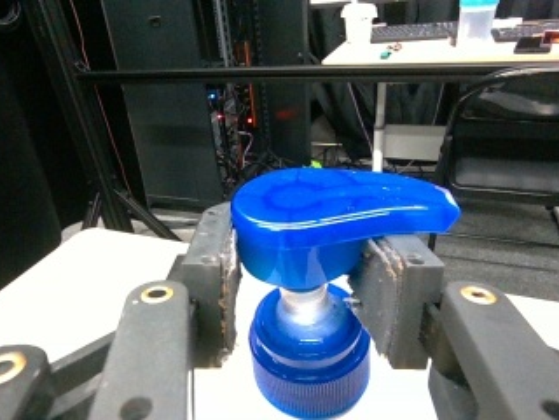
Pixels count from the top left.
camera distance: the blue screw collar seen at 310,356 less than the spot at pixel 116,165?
yes
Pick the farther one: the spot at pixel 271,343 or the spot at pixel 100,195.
the spot at pixel 100,195
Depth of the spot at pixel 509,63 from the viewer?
88.1 centimetres
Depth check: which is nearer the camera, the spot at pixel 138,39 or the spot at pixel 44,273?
the spot at pixel 44,273
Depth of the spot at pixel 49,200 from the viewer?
144.6 centimetres
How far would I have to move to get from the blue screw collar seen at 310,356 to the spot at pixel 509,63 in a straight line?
101.2 centimetres
